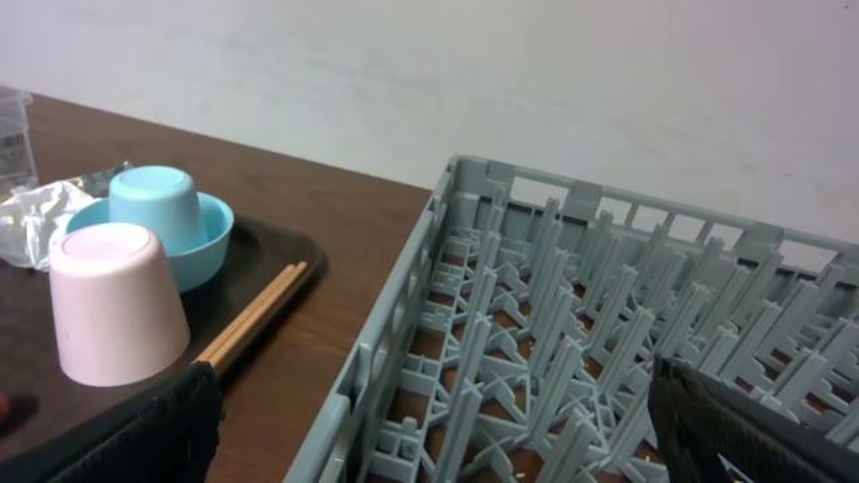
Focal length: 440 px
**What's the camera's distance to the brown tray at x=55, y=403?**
about 10.0 in

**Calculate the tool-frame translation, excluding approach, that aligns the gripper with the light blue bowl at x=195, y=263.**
left: 7.1 in, down: 3.4 in

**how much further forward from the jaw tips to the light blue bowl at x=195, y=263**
about 8.9 in

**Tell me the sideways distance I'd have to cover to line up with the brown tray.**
left: 8.6 in

